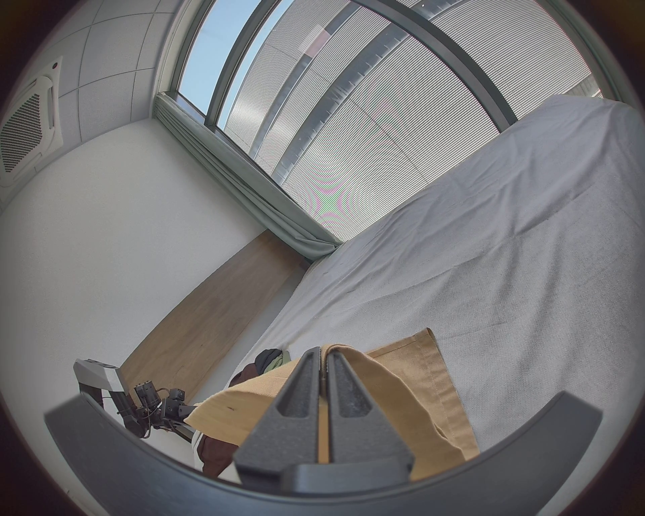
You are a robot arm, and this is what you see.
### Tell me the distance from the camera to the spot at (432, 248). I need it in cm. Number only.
39.7

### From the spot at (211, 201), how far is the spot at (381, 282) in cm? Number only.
139.9

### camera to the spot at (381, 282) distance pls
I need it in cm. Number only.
47.5

